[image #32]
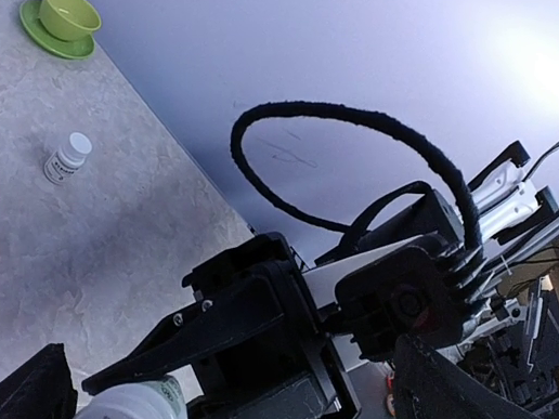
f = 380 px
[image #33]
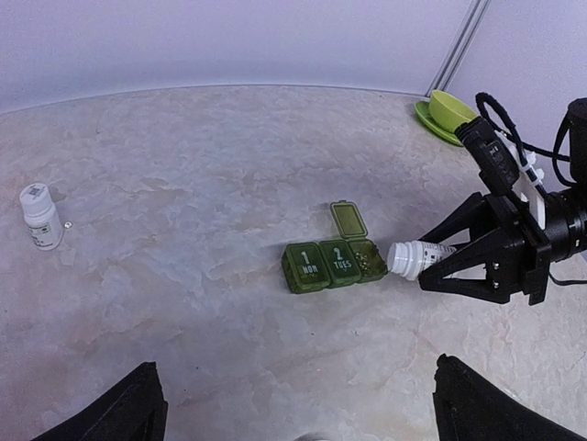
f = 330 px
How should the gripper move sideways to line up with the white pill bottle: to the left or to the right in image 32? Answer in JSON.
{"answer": "left"}
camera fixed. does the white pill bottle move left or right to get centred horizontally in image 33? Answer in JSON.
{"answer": "right"}
